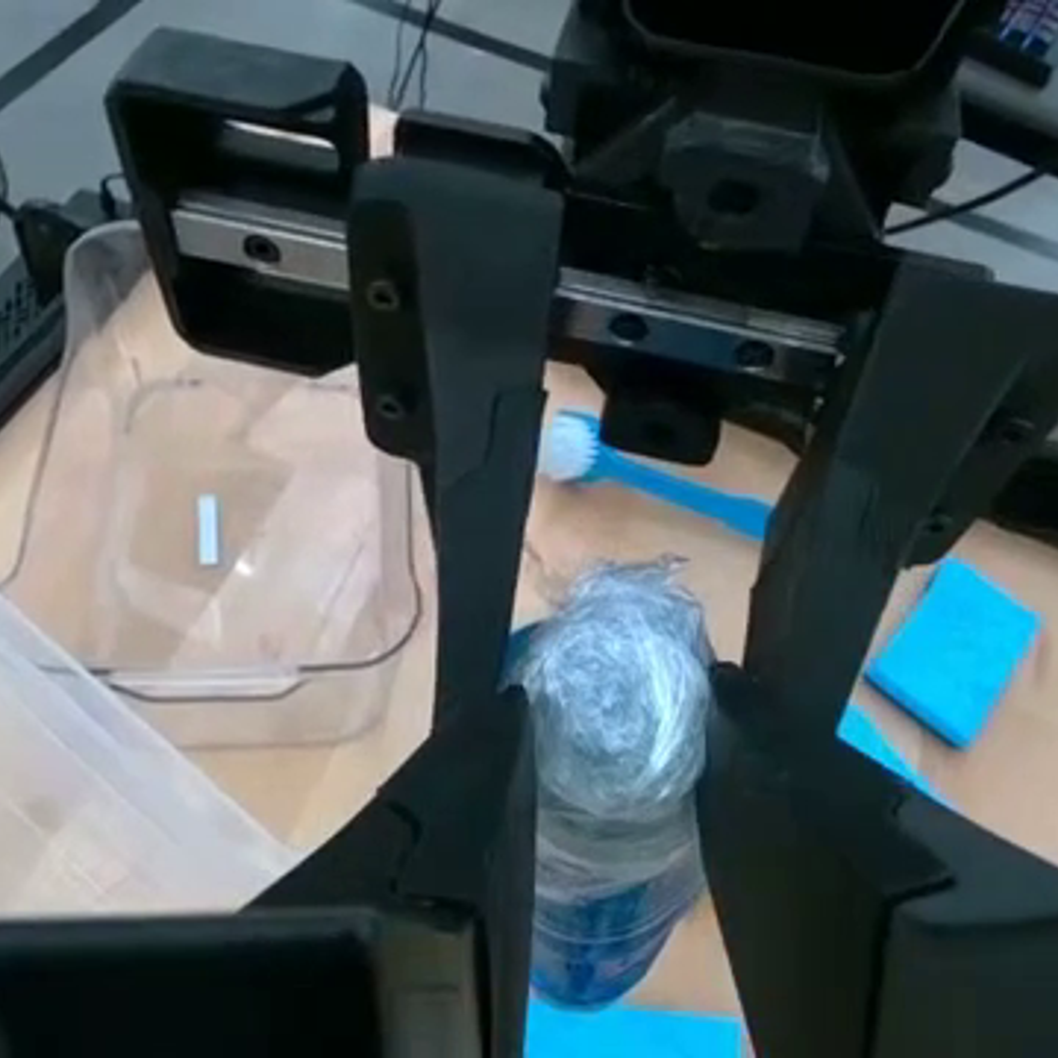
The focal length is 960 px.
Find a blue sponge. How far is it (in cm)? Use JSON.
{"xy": [953, 656], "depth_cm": 52.5}
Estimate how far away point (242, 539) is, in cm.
51.7
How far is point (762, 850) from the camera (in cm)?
7.8
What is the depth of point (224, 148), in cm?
14.7
